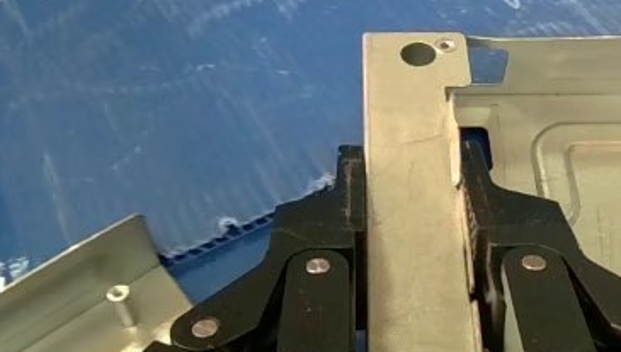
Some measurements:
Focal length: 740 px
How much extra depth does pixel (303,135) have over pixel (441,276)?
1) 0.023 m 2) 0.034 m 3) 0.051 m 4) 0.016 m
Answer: 3
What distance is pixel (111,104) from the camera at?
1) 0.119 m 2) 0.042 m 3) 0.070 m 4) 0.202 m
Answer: 4
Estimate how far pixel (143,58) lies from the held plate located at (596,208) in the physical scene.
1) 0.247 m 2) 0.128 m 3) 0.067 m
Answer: 2
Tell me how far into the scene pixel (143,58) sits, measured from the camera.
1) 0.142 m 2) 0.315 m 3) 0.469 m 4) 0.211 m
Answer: 4
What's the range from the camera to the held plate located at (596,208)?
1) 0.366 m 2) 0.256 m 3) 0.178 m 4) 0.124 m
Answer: 3
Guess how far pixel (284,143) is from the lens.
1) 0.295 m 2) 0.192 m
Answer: 2
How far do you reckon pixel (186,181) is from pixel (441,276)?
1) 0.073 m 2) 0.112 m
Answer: 1
